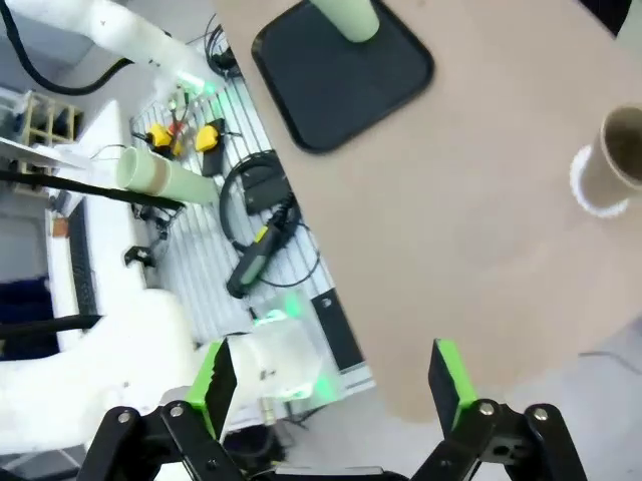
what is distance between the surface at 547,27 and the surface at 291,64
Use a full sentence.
Measured point to point, the surface at 547,27 and the surface at 291,64 are 45.7 cm apart.
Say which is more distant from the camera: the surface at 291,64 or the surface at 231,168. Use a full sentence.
Of the surface at 291,64 and the surface at 231,168, the more remote from the camera is the surface at 231,168.
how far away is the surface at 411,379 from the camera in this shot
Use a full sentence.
The surface at 411,379 has a depth from the camera of 47.5 cm.
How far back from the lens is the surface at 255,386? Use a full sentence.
Looking through the camera, the surface at 255,386 is about 51.9 cm away.
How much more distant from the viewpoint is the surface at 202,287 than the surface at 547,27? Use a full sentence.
The difference in camera distance, the surface at 202,287 minus the surface at 547,27, is 43.8 cm.
